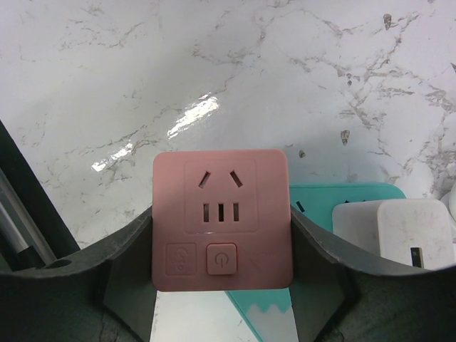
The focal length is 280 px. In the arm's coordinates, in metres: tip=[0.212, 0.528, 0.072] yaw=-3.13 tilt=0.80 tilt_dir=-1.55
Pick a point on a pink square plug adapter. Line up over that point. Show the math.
Pink square plug adapter: at (221, 214)
Spot straight below the gripper: (223, 210)
Gap right in the picture ≈ 0.000 m
Gap up in the picture ≈ 0.005 m
Picture right, in the arm's axes = (cos(yaw), sin(yaw)) = (cos(-3.13), sin(-3.13)) = (-1.000, -0.012)
Picture up, in the arm's axes = (-sin(yaw), cos(yaw)) = (0.012, -1.000)
Move = gap right * picture right + gap up * picture up = 0.000 * (-1.000, -0.012) + 0.005 * (0.012, -1.000) = (0.000, -0.005) m
New position = tip + move = (0.212, 0.528) + (0.000, -0.005) = (0.212, 0.523) m
Length of the move = sqrt(0.000^2 + (-0.005)^2) = 0.005 m
Lined up already (within 0.02 m)? 0.005 < 0.02, so yes
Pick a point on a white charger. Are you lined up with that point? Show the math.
White charger: at (395, 229)
Spot straight below the gripper: (223, 210)
Gap right in the picture ≈ 0.076 m
Gap up in the picture ≈ -0.004 m
Picture right, in the arm's axes = (cos(yaw), sin(yaw)) = (cos(-3.13), sin(-3.13)) = (-1.000, -0.012)
Picture up, in the arm's axes = (-sin(yaw), cos(yaw)) = (0.012, -1.000)
Move = gap right * picture right + gap up * picture up = 0.076 * (-1.000, -0.012) + (-0.004) * (0.012, -1.000) = (-0.076, 0.003) m
New position = tip + move = (0.212, 0.528) + (-0.076, 0.003) = (0.136, 0.531) m
Length of the move = sqrt((-0.076)^2 + 0.003^2) = 0.076 m
Lined up (within 0.02 m)? 0.076 >= 0.02, so no
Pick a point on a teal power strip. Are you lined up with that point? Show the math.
Teal power strip: at (342, 199)
Spot straight below the gripper: (223, 210)
Gap right in the picture ≈ 0.076 m
Gap up in the picture ≈ 0.000 m
Picture right, in the arm's axes = (cos(yaw), sin(yaw)) = (cos(-3.13), sin(-3.13)) = (-1.000, -0.012)
Picture up, in the arm's axes = (-sin(yaw), cos(yaw)) = (0.012, -1.000)
Move = gap right * picture right + gap up * picture up = 0.076 * (-1.000, -0.012) + 0.000 * (0.012, -1.000) = (-0.076, -0.001) m
New position = tip + move = (0.212, 0.528) + (-0.076, -0.001) = (0.136, 0.527) m
Length of the move = sqrt((-0.076)^2 + (-0.001)^2) = 0.076 m
Lined up (within 0.02 m)? 0.076 >= 0.02, so no
